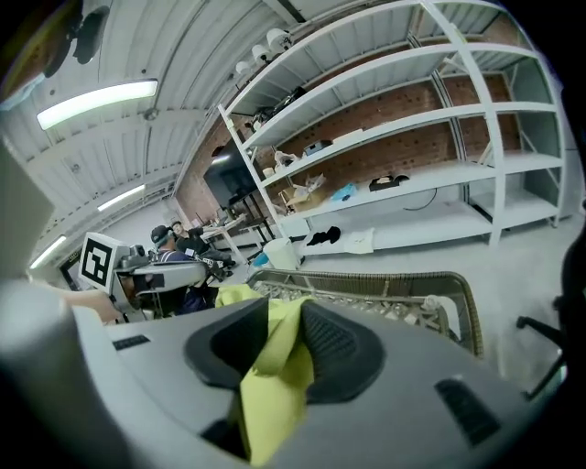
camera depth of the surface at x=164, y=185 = 11 ft
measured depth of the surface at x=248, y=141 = 4 ft
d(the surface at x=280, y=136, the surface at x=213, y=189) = 5 ft
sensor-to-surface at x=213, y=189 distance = 7 ft
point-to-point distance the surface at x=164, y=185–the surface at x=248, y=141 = 13 ft
